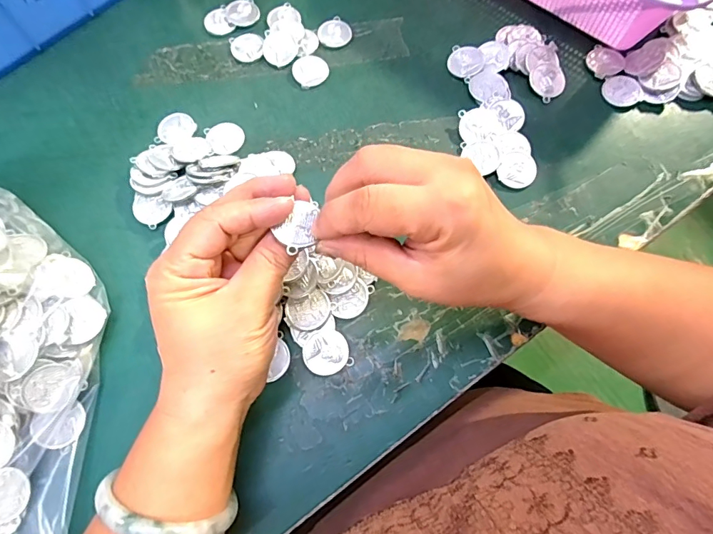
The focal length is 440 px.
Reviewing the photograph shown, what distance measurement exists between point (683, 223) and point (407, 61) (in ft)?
3.44

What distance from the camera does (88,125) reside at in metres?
0.35

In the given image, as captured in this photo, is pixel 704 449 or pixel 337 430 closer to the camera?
pixel 704 449

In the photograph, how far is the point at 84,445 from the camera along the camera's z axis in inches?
10.61

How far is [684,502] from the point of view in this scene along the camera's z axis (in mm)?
168

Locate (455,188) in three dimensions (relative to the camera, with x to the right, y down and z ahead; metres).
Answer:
(0.042, -0.033, 0.188)

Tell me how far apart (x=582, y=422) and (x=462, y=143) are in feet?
0.69

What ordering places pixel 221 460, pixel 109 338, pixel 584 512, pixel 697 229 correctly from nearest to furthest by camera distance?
1. pixel 584 512
2. pixel 221 460
3. pixel 109 338
4. pixel 697 229

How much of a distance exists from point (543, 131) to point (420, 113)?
0.319 feet

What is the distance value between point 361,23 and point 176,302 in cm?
30.5

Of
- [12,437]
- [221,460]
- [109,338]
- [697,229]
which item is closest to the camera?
[221,460]

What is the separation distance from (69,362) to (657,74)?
0.47 m

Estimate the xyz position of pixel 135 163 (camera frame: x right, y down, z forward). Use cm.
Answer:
(-16.7, -7.8, 32.8)

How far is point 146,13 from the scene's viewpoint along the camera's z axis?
39.2 centimetres

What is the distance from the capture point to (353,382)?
0.940 feet

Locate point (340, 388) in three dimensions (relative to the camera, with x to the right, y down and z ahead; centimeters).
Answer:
(-1.1, 7.8, 28.6)

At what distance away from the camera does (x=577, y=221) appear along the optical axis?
0.33m

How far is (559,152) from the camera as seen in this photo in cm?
34.3

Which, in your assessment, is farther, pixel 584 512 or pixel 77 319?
pixel 77 319

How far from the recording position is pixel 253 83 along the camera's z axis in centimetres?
36.6

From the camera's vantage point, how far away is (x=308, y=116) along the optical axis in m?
0.35

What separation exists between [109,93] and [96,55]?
0.144 feet

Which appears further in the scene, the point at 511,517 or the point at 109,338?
the point at 109,338
